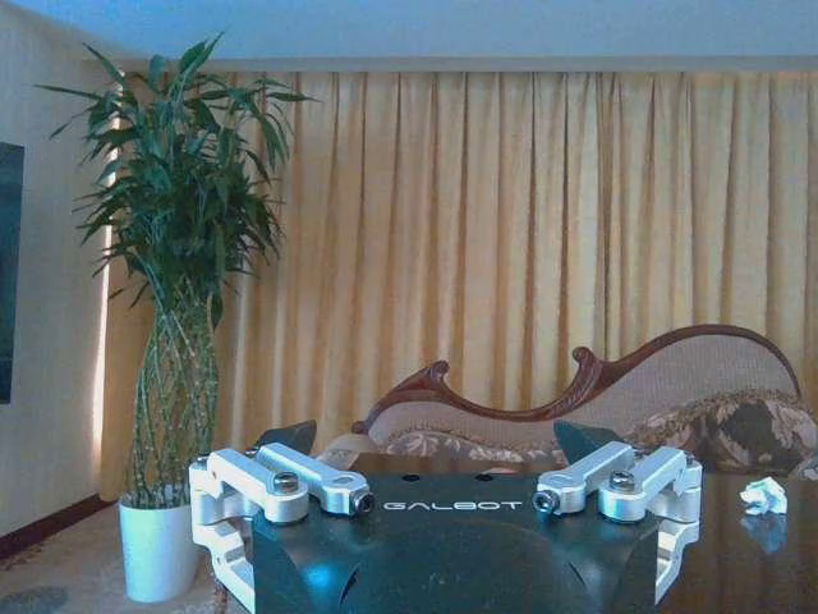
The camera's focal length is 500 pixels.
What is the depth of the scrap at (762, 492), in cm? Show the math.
True size: about 4.3 cm
Edges: (762, 479), (764, 513)
Apparent size = sqrt((764 - 762)^2 + (513 - 479)^2) = 34 px
Depth = focal length * true size / apparent size = 500 * 4.3 / 34 = 63.2 cm
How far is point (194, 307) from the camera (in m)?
1.954
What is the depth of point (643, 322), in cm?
250.5
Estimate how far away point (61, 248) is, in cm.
234.6
